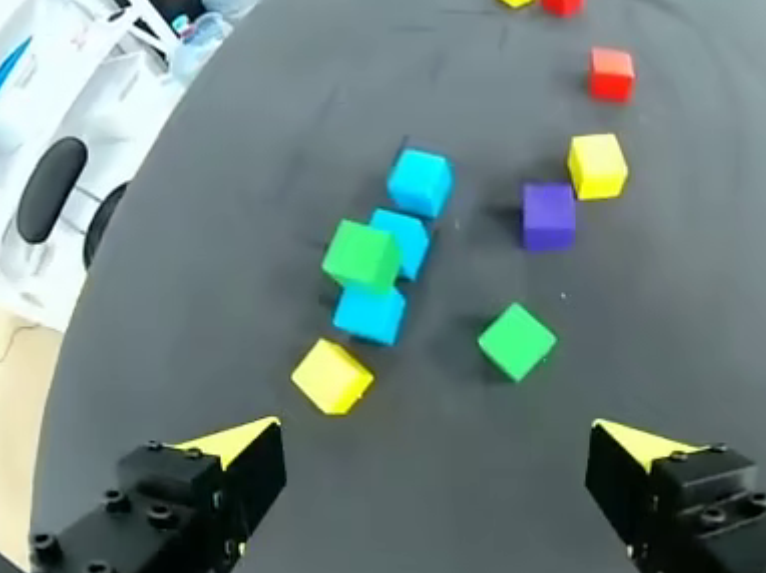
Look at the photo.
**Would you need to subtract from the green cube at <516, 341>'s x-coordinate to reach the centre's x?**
yes

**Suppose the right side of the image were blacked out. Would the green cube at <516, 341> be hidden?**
yes

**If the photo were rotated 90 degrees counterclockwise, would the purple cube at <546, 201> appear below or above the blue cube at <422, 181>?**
above

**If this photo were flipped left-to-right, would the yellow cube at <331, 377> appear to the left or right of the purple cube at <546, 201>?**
right

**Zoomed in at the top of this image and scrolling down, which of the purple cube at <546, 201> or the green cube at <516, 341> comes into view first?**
the purple cube

